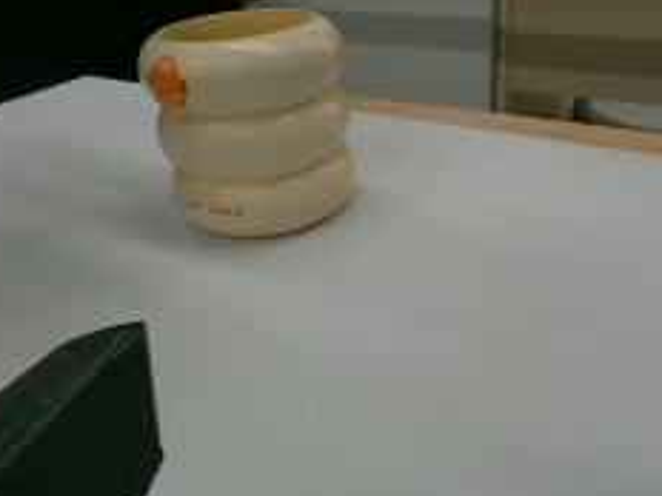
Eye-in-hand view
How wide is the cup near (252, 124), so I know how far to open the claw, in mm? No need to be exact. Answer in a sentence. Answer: A gripper closing on the cup near (252, 124) needs an opening of about 96 mm.
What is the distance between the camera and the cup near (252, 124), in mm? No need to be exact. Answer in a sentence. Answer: The camera sees the cup near (252, 124) at a depth of 294 mm.
